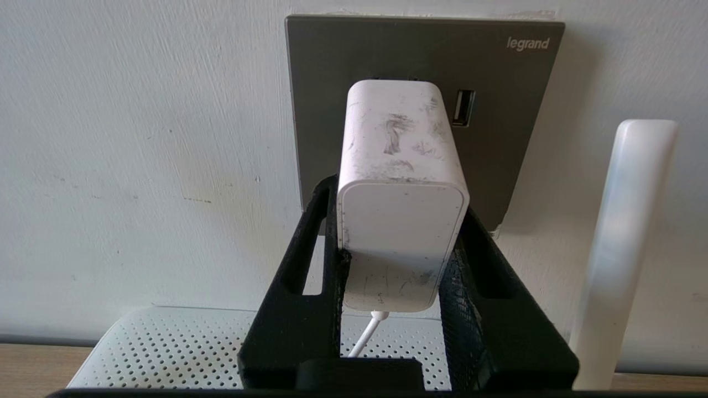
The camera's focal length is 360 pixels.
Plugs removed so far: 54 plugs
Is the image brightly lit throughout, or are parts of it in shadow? Parts are in shadow
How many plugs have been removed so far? 54 plugs
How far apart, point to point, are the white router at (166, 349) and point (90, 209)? approx. 84 mm
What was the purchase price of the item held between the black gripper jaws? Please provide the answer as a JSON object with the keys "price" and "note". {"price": null, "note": "The purchase price cannot be determined from the photo."}
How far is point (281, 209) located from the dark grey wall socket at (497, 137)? approx. 102 mm
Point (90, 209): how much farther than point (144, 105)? approx. 33 mm
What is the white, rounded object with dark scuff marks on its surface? A power adapter
